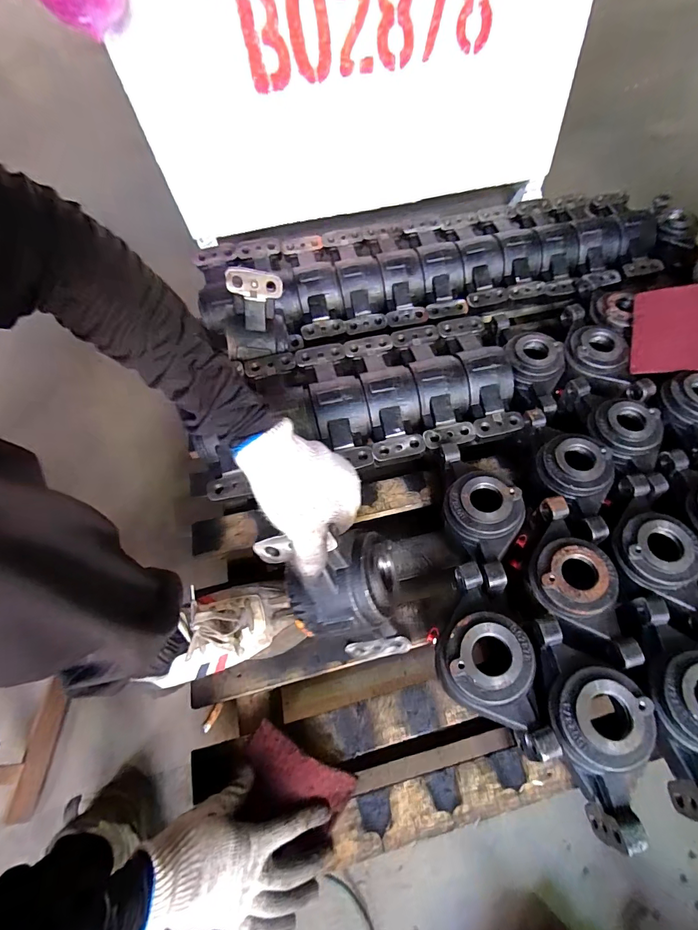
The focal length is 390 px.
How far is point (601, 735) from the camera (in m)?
0.40
